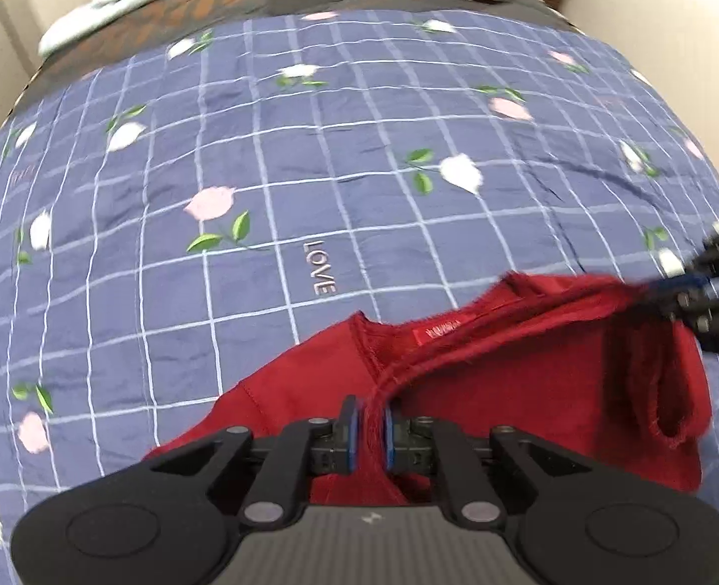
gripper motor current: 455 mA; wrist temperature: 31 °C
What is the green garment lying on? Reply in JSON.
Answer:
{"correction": "the garment is red, not green", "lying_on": "a blue bed cover with a white grid and flowers"}
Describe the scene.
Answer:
A black gripper is holding part of a red garment over a bed. The bed cover is blue with white grid lines, flowers and green leaves, and another black device reaches in from the right, also at the garment.
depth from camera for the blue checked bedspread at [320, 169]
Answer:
37.3 centimeters
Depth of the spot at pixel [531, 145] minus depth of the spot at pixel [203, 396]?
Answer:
12.0 centimeters
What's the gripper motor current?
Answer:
The gripper motor current is 455 mA.
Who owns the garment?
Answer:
The photo can't show who owns it.
